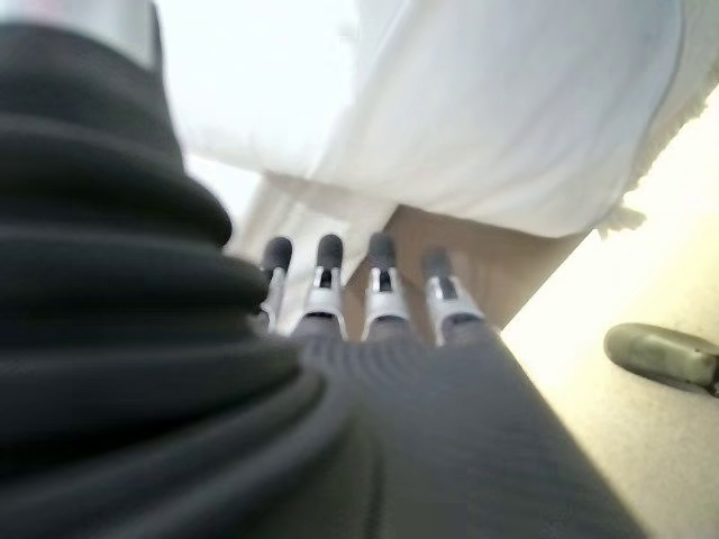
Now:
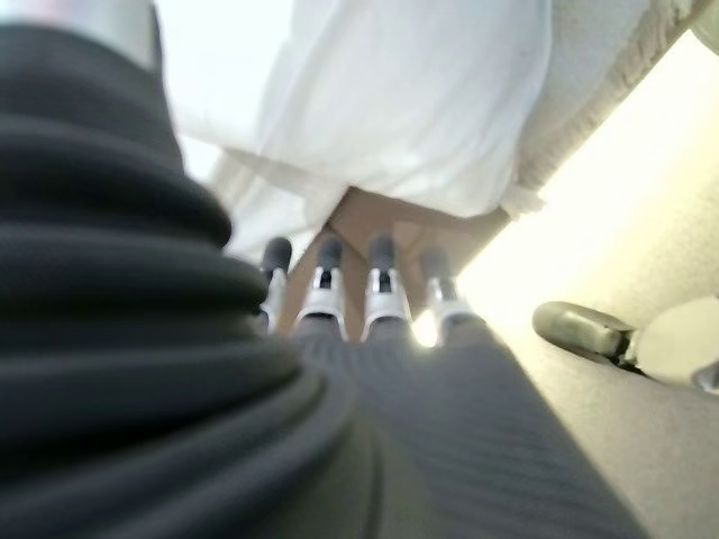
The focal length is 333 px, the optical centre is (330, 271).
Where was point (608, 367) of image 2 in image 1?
[701, 397]
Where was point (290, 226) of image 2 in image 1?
hidden
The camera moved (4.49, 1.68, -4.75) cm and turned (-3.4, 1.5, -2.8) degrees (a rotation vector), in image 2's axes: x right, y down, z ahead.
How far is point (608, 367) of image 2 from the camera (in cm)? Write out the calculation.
Match in image 1: (701, 397)
Lens distortion: too large to triangulate
Estimated depth ≈ 47.0 cm
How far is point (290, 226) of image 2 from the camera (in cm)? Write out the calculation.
Match in image 1: hidden, so can't triangulate
Estimated depth ≈ 42.1 cm
